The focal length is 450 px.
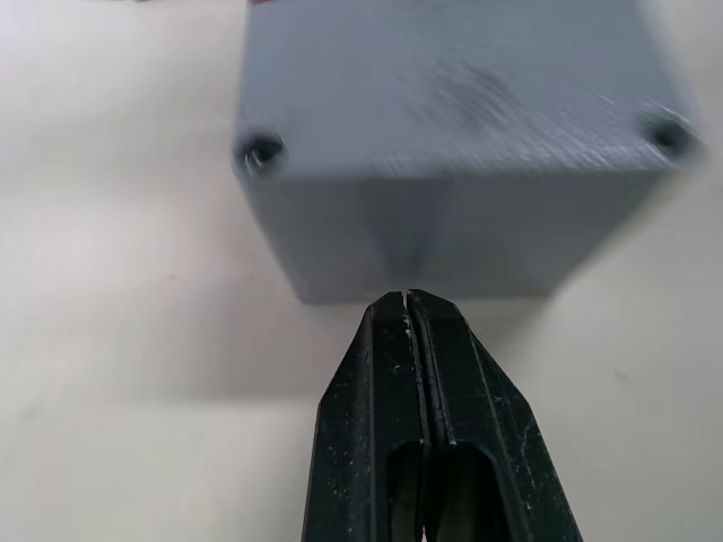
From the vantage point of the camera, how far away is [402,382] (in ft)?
0.212

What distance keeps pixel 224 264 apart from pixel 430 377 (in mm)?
69

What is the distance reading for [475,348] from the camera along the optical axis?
71mm

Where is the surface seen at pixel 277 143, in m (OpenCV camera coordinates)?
(-0.013, -0.020, 0.069)

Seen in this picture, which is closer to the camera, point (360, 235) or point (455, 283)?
point (360, 235)

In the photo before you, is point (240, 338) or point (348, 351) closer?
point (348, 351)

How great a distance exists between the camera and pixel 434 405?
0.062 m

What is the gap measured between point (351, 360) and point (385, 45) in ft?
0.182

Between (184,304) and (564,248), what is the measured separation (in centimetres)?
8.9

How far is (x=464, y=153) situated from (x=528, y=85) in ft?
0.061

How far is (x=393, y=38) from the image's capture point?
3.09 inches

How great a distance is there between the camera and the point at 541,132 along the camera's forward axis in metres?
0.068

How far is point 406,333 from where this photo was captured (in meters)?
0.076

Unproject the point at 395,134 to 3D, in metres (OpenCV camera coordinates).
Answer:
(0.005, -0.021, 0.069)

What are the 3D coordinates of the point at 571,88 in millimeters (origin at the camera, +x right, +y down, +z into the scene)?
(34, -30, 72)

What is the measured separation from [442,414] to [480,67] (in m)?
0.057

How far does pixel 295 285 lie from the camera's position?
0.102 metres

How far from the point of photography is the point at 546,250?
8.7cm

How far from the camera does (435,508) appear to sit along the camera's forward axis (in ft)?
0.203

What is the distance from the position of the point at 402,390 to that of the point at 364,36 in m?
0.062

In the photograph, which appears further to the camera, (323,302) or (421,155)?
(323,302)
